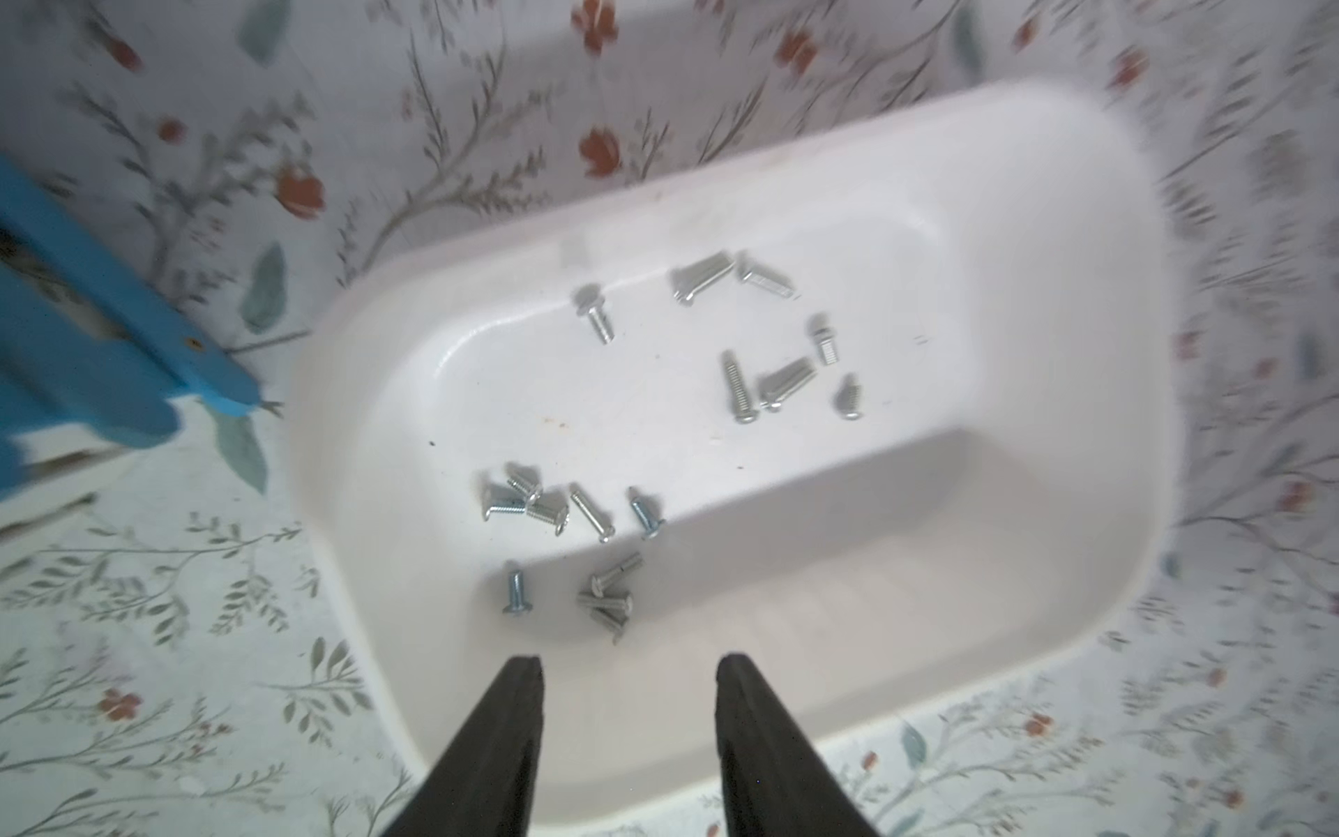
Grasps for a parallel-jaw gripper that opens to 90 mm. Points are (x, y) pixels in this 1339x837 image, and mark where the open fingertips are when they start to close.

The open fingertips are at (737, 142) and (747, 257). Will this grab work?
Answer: Yes

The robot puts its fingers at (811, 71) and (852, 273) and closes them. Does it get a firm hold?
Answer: Yes

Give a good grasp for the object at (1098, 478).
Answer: [[700, 148], [727, 264]]

